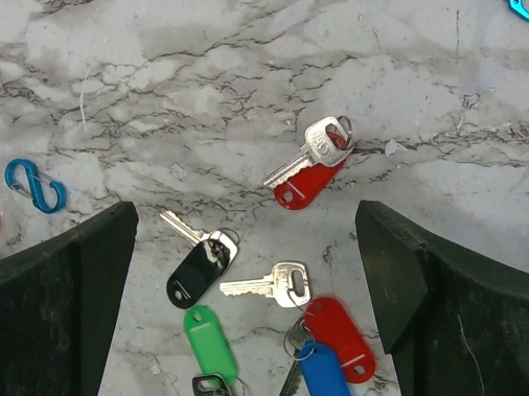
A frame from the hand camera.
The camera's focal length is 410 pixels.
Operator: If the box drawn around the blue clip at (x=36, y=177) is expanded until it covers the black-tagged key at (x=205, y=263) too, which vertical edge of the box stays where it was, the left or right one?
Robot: left
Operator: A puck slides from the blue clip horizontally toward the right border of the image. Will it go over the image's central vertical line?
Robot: yes
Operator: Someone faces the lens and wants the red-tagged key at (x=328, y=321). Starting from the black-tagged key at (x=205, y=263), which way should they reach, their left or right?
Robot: left
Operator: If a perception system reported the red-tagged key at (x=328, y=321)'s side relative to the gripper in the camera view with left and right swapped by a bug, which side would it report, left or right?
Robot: left
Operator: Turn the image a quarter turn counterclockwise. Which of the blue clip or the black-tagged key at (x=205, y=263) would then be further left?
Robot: the blue clip
